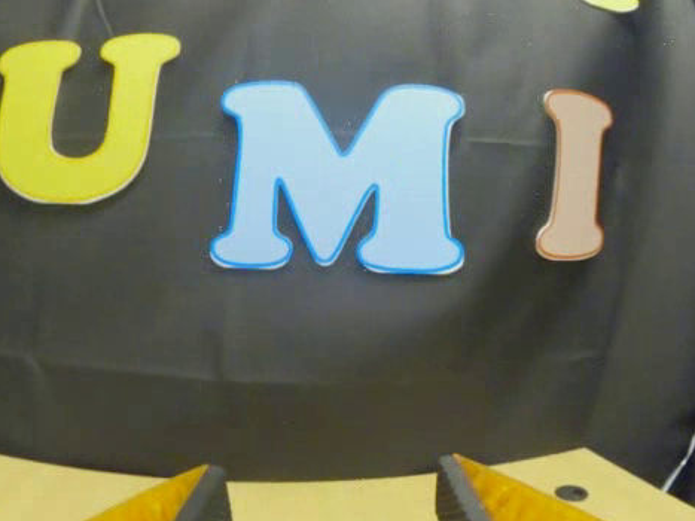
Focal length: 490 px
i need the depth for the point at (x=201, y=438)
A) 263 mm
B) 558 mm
B) 558 mm
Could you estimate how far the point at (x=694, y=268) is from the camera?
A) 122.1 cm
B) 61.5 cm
B) 61.5 cm
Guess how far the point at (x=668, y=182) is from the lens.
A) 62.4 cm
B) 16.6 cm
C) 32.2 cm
A) 62.4 cm
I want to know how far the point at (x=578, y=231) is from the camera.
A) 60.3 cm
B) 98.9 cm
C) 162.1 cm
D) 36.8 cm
A) 60.3 cm
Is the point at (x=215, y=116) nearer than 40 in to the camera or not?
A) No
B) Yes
B) Yes
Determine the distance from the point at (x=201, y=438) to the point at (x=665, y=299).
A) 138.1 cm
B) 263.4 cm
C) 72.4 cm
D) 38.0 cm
C) 72.4 cm
